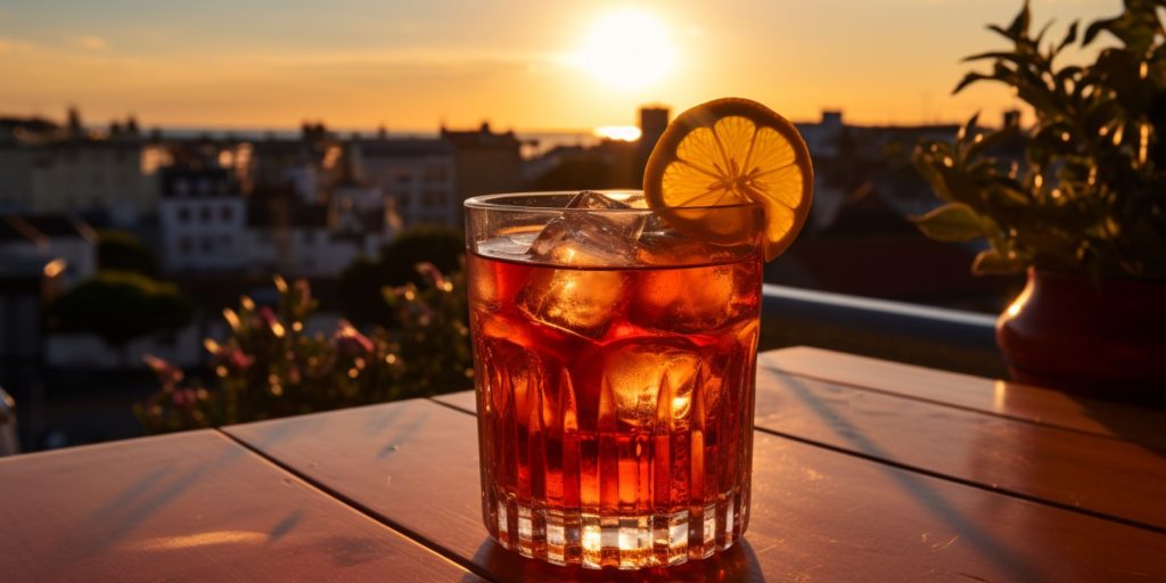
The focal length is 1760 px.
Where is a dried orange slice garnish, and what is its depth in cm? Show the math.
Location: (731, 172)
Endpoints: (648, 157), (813, 186)
Size in the image = sqrt((813 - 648)^2 + (186 - 157)^2) = 168 px
Real size ≈ 4.7 cm
Distance = focal length * real size / size in the image = 1760 * 4.7 / 168 = 49.2 cm
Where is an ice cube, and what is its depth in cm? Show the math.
Location: (642, 380)
Endpoints: (579, 387), (707, 372)
Size in the image = sqrt((707 - 579)^2 + (387 - 372)^2) = 129 px
Real size ≈ 3.5 cm
Distance = focal length * real size / size in the image = 1760 * 3.5 / 129 = 47.8 cm
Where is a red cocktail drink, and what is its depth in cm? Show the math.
Location: (614, 378)
Endpoints: (585, 196), (638, 567)
Size in the image = sqrt((638 - 585)^2 + (567 - 196)^2) = 375 px
Real size ≈ 10.3 cm
Distance = focal length * real size / size in the image = 1760 * 10.3 / 375 = 48.3 cm
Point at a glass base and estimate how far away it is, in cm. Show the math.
Location: (618, 535)
Endpoints: (494, 535), (741, 531)
Size in the image = sqrt((741 - 494)^2 + (535 - 531)^2) = 247 px
Real size ≈ 6.7 cm
Distance = focal length * real size / size in the image = 1760 * 6.7 / 247 = 47.7 cm
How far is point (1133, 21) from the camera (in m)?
0.72
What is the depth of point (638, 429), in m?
0.48
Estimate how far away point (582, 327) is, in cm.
48.1
